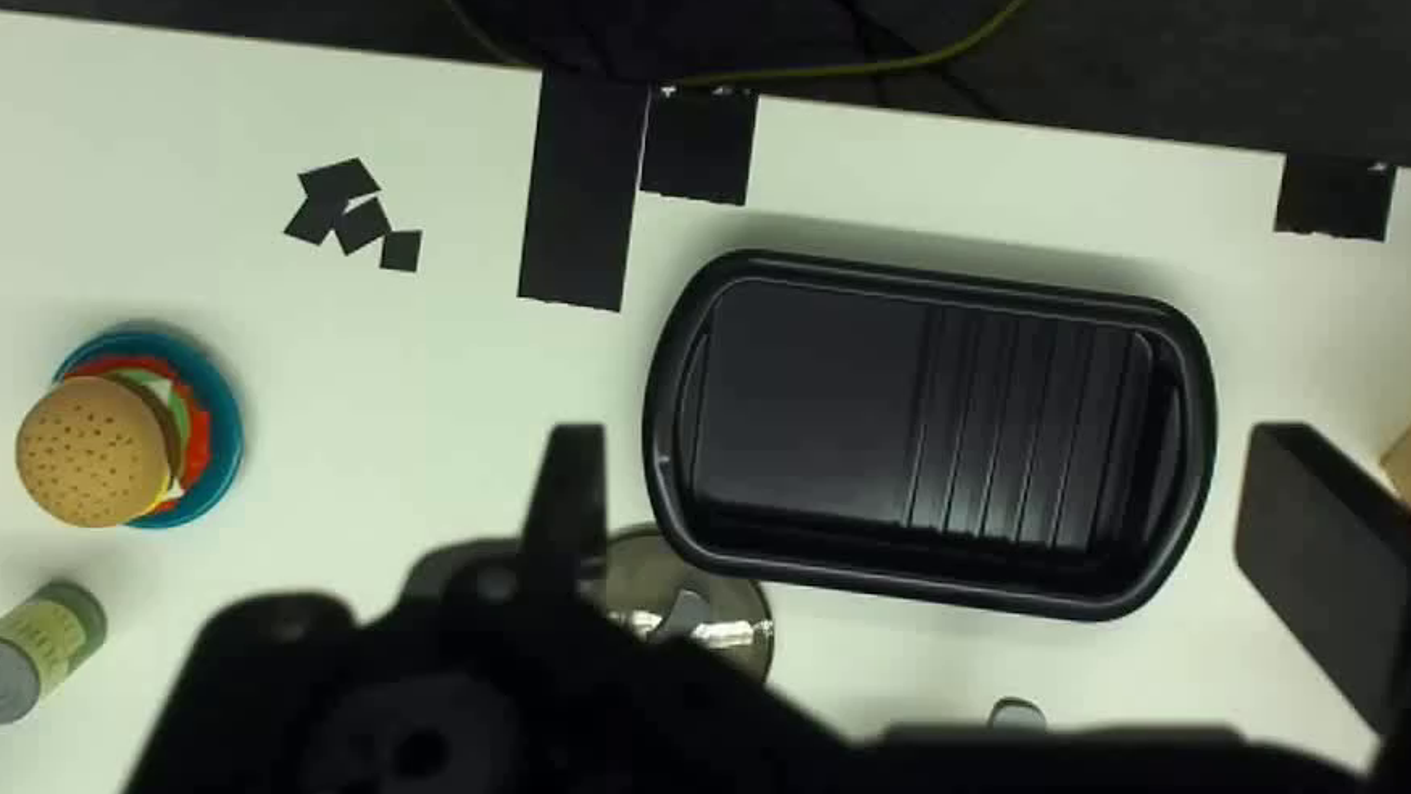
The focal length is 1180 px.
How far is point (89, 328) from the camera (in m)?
0.575
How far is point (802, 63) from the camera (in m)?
1.328
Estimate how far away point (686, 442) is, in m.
0.558
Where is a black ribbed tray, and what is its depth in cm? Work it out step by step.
Location: (931, 434)
Edge pixels: (647, 401), (1210, 471)
Size in pixels = √((1210 - 647)² + (471 - 401)²) = 567 px
Physical size ≈ 25.6 cm
Depth = focal length · physical size / size in pixels = 1180 · 25.6 / 567 = 53.3 cm
